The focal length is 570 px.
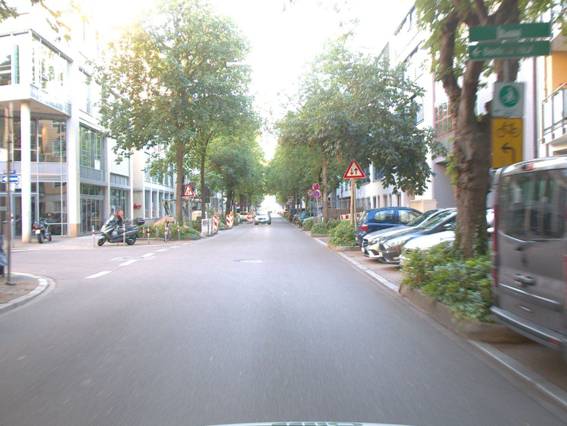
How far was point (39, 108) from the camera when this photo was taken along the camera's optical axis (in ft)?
98.4

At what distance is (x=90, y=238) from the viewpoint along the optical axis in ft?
105

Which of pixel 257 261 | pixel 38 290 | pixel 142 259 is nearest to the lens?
pixel 38 290

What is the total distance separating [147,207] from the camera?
52.4m

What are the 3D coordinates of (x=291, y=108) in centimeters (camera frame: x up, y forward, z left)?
(625, 3606, -48)

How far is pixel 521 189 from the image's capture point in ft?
18.6

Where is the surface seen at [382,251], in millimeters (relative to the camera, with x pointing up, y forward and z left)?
(-952, 14920, -2579)

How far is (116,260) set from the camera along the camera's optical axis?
17413 millimetres

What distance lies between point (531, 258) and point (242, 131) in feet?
113

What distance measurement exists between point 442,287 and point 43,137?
3413 centimetres

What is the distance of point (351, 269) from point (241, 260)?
11.8 ft

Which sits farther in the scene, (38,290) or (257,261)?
(257,261)

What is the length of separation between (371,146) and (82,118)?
66.2 feet

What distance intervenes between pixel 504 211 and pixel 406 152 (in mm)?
16946

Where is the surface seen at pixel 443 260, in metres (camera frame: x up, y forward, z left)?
(-0.78, 9.83, -2.75)

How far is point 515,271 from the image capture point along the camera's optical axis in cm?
583

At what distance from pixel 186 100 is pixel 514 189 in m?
24.6

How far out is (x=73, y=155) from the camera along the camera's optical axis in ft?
107

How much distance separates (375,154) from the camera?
21.1 metres

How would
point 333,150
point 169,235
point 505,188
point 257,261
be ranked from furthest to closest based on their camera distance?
point 169,235
point 333,150
point 257,261
point 505,188

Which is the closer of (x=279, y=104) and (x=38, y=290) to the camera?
(x=38, y=290)

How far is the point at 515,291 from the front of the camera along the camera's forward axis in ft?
19.0

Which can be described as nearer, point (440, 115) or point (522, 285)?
point (522, 285)
